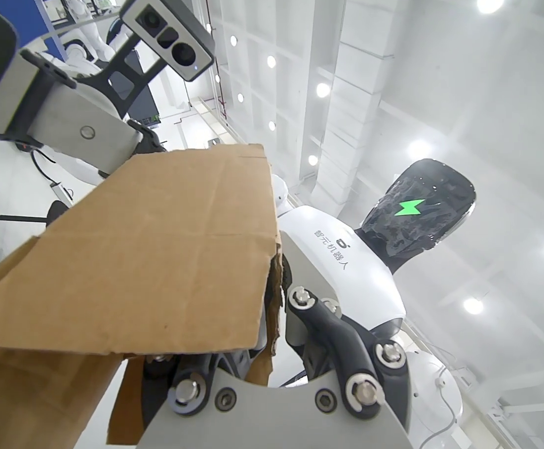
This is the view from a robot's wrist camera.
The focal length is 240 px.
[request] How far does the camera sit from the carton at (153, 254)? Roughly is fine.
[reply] Around 0.07 m.
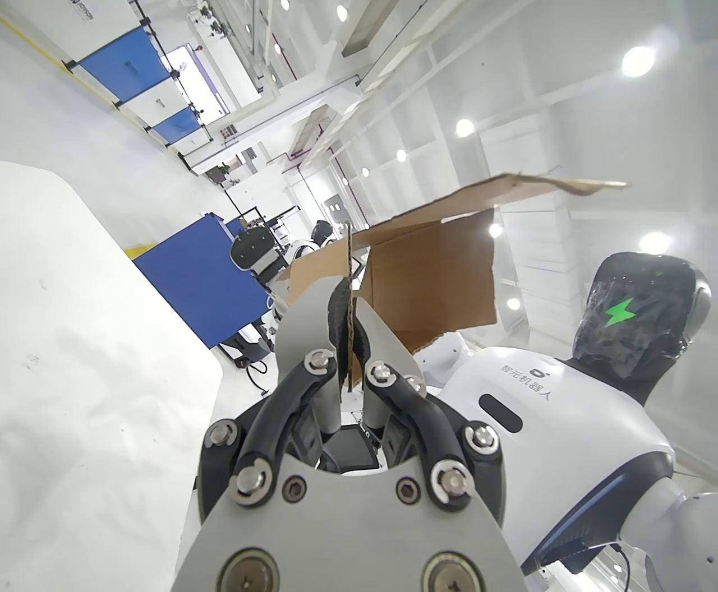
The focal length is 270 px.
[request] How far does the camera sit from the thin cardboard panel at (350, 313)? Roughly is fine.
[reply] Around 0.12 m.
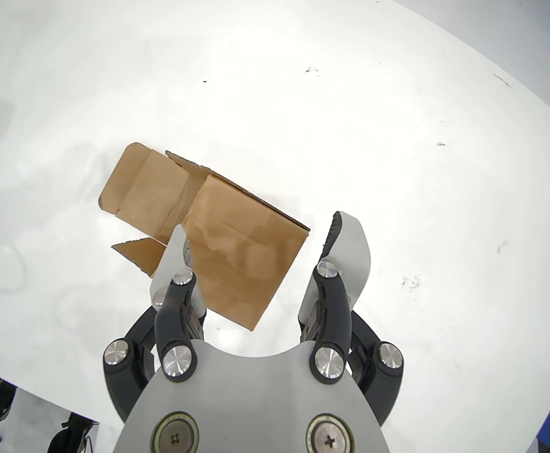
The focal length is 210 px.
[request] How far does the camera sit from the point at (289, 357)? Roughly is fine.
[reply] Around 0.06 m.
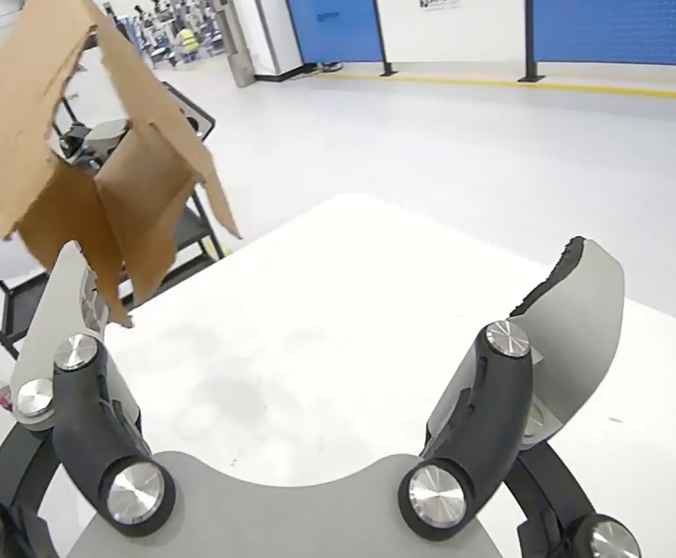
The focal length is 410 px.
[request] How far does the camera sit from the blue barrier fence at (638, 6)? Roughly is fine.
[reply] Around 2.13 m.
